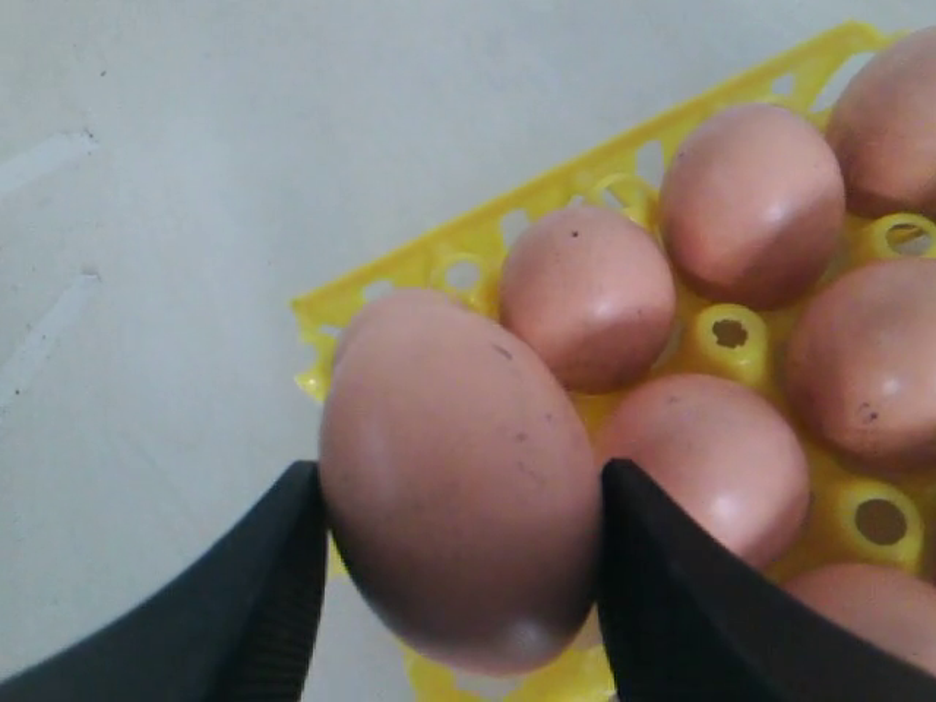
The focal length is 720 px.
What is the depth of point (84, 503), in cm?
23.4
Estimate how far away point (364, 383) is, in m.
0.11
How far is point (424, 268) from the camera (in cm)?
20.7
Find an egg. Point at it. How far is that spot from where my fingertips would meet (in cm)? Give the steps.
Where the fingertips would meet: at (462, 512), depth ≈ 12.0 cm
Egg: at (752, 190), depth ≈ 16.2 cm
Ahead = object depth − fingertip depth = 16.2 − 12.0 = 4.2 cm
Right of the fingertips ≈ 6.5 cm
Down from the fingertips ≈ -6.1 cm
Straight-line distance = √(ahead² + right² + down²) = √(4.2² + 6.5² + (-6.1)²) = 9.9 cm
